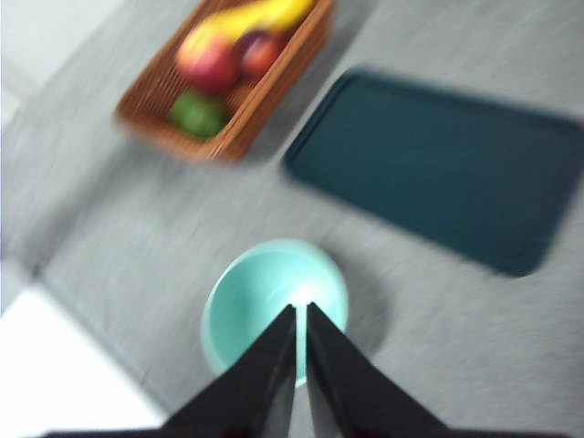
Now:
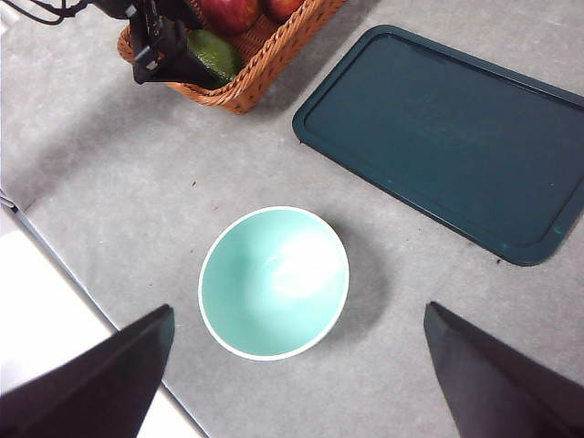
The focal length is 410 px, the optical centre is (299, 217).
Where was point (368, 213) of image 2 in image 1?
[361, 242]
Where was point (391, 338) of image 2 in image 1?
[396, 361]
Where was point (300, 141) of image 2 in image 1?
[290, 182]
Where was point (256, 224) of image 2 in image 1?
[255, 261]
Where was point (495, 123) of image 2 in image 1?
[471, 145]
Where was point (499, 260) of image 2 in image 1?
[492, 273]
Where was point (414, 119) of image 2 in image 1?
[396, 149]
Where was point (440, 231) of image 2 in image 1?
[431, 251]
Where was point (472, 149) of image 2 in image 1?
[452, 171]
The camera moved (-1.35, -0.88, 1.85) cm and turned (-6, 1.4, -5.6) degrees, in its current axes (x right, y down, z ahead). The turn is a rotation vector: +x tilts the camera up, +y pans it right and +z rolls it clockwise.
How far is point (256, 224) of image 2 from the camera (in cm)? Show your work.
Same point in image 1: (255, 261)
Lens distortion: small
Corrected for the turn = (255, 261) rotated by (6, -1.4, 5.6) degrees = (243, 213)
Disparity in x = 243 - 256 = -13 px
Pixels from centre = 243 - 299 = -56 px
Depth = (focal length * move right - pixels from centre * move ahead) / disparity = (410 * (-1.35) - (-56) * 1.85) / (-13) = (-553.5 - (-103.6)) / (-13) = -449.9 / (-13) = 34.6 cm
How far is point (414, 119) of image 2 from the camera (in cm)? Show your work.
Same point in image 1: (396, 149)
Lens distortion: small
Corrected for the turn = (396, 149) rotated by (6, -1.4, 5.6) degrees = (396, 114)
Disparity in x = 396 - 414 = -18 px
Pixels from centre = 396 - 299 = 97 px
Depth = (focal length * move right - pixels from centre * move ahead) / disparity = (410 * (-1.35) - 97 * 1.85) / (-18) = (-553.5 - 179.45) / (-18) = -732.95 / (-18) = 40.7 cm
